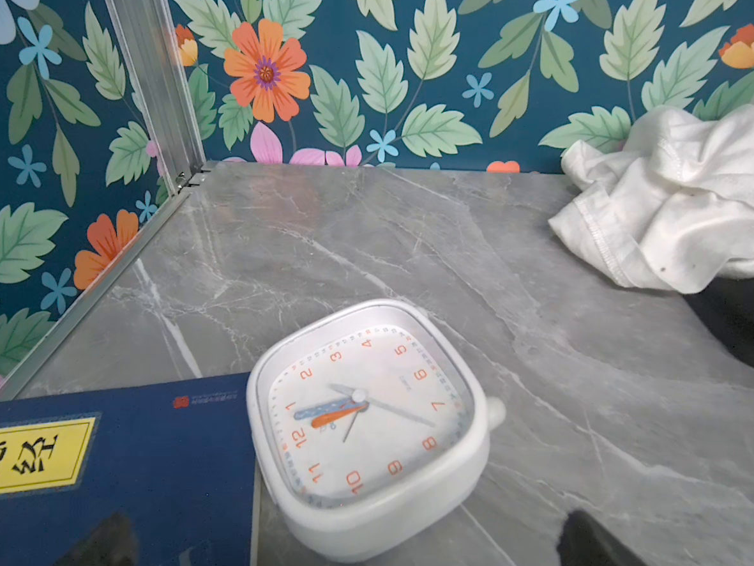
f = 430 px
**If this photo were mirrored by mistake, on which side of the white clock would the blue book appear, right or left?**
right

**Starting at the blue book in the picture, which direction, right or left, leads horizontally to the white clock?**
right

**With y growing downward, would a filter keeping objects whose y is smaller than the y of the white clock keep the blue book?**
no

